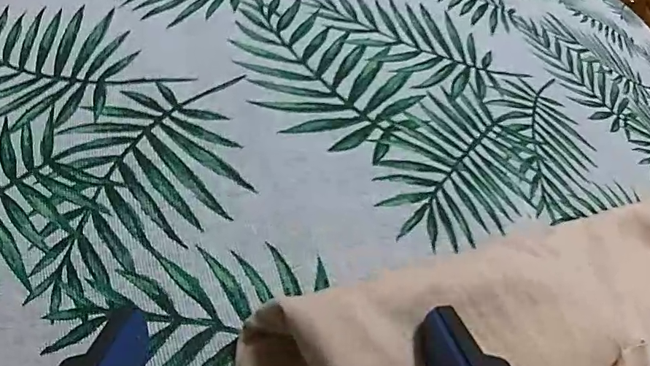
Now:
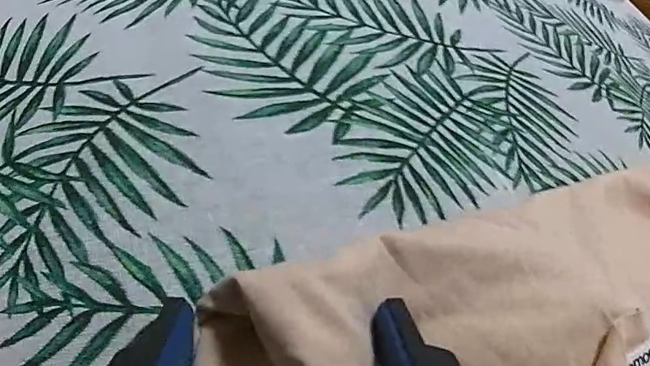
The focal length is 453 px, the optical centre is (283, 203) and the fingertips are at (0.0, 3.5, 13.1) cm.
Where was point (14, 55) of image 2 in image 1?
[51, 48]
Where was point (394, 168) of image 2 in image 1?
[429, 191]
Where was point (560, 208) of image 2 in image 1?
[579, 238]
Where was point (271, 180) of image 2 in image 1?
[314, 197]
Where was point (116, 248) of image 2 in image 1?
[163, 258]
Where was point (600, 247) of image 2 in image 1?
[613, 278]
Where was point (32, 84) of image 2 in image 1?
[70, 80]
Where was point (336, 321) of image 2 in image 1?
[383, 343]
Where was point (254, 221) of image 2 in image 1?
[298, 238]
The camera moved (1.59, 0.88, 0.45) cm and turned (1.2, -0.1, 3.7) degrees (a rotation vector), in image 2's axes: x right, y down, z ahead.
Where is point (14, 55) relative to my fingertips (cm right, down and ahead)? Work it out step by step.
Match in image 1: (51, 48)
Lens distortion: too large to triangulate
Estimated depth ~ 18.5 cm
Right of the camera ~ -13.1 cm
Down from the camera ~ -7.2 cm
From the fingertips = (right, down, depth) - fingertips = (-13.1, -7.2, 18.5) - (0.0, 3.5, 13.1) = (-13.1, -10.7, 5.4) cm
Between the fingers? no
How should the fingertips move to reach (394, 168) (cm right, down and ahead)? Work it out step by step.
Match in image 1: (429, 191)
Lens distortion: too large to triangulate
Estimated depth ~ 17.1 cm
Right of the camera = (x - centre x) * depth / focal length = (394 - 283) * 17.1 / 453 = 4.2 cm
Down from the camera = (y - centre y) * depth / focal length = (168 - 203) * 17.1 / 453 = -1.3 cm
From the fingertips = (right, down, depth) - fingertips = (4.2, -1.3, 17.1) - (0.0, 3.5, 13.1) = (4.2, -4.8, 4.0) cm
Between the fingers? no
